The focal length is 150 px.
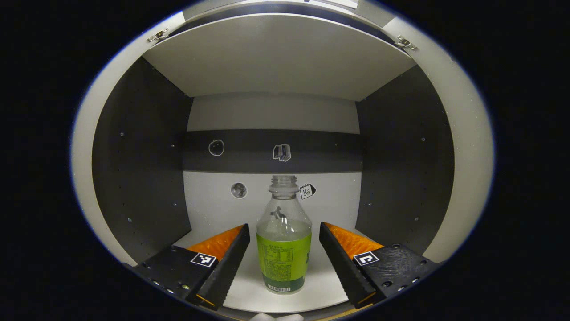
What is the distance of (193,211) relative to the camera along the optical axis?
309 mm

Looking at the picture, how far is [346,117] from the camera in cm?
37.1

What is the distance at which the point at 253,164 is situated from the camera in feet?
1.097

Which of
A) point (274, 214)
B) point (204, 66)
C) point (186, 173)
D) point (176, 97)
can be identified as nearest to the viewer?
point (274, 214)

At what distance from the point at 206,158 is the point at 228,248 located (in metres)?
0.286

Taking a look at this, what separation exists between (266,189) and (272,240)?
0.743 ft

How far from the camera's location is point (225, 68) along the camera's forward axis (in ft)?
0.673

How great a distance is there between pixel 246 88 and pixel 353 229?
54.3 cm

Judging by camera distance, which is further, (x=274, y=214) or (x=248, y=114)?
(x=248, y=114)

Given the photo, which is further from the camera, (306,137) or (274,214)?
(306,137)

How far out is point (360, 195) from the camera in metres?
0.372

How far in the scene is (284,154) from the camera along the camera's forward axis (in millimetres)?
345

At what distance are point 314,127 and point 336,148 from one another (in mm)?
85

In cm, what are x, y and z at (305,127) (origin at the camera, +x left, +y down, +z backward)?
(-4.5, -10.2, -35.3)

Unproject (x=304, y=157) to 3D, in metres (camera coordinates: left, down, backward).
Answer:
(-0.041, -0.017, -0.353)

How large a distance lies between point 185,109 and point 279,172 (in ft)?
1.043

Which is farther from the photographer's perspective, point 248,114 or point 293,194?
point 248,114

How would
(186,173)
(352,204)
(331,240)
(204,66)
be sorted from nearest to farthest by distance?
(331,240)
(204,66)
(186,173)
(352,204)

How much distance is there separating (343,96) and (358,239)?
0.381m

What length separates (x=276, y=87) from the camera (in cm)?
30.6

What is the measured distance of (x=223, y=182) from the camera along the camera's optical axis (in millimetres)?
323

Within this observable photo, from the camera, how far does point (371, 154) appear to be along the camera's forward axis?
328mm

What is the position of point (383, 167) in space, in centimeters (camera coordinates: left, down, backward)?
(-22.1, 1.1, -28.0)
